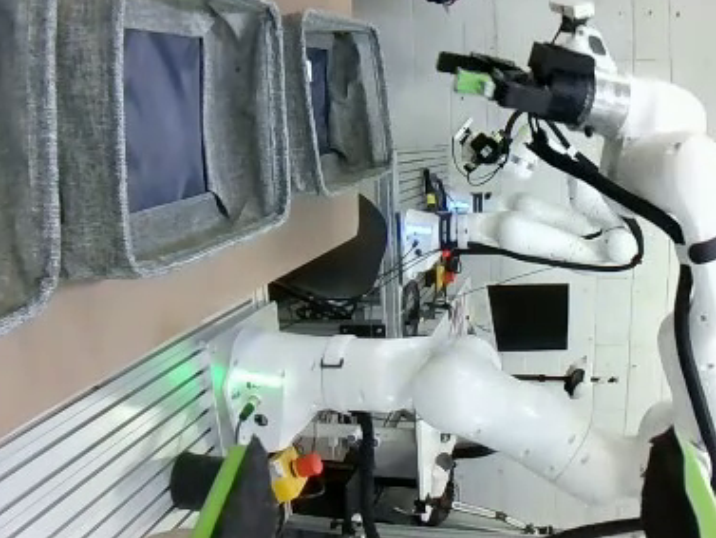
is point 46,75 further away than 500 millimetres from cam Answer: nope
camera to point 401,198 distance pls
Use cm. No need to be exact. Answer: 210 centimetres
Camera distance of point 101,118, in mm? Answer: 420 millimetres
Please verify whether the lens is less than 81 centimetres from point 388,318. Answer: nope
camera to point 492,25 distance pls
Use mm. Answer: 3366 millimetres
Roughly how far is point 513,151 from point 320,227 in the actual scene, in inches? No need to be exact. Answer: 43 inches
